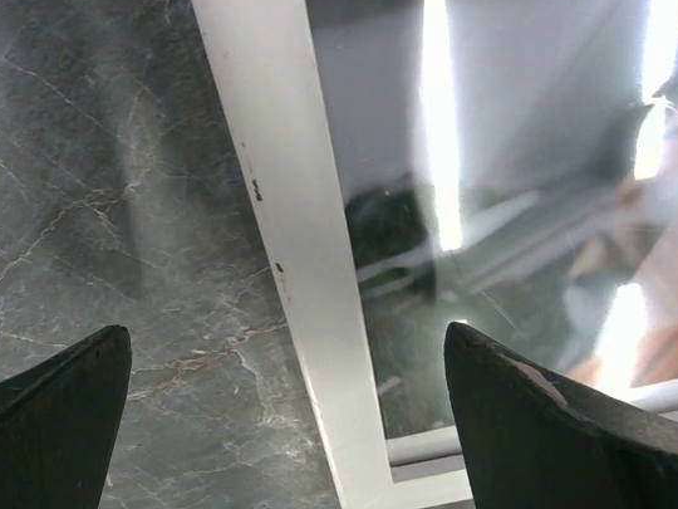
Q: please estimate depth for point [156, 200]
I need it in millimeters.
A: 141 millimeters.
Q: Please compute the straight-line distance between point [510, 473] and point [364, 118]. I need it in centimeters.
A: 8.3 centimeters.
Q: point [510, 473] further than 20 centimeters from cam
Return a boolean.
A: False
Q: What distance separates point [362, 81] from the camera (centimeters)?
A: 12.7 centimeters.
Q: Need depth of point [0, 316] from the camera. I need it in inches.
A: 6.0 inches.
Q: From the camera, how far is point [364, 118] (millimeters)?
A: 132 millimeters.
